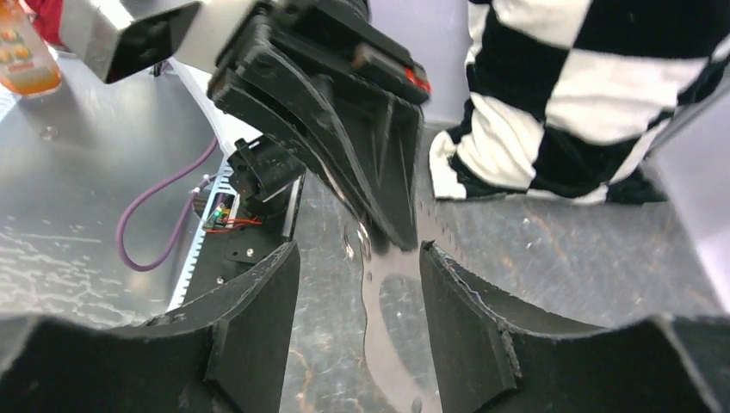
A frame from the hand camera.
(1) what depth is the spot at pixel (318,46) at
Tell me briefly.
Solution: From the lens, the spot at pixel (318,46) is about 17.1 cm away.
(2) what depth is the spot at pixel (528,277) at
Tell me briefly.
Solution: From the lens, the spot at pixel (528,277) is about 56.8 cm away.
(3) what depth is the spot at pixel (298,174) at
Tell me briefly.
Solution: From the lens, the spot at pixel (298,174) is about 46.3 cm away.
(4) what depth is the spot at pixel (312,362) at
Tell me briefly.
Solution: From the lens, the spot at pixel (312,362) is about 45.4 cm away.
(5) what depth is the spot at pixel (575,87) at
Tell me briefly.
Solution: From the lens, the spot at pixel (575,87) is about 47.0 cm away.
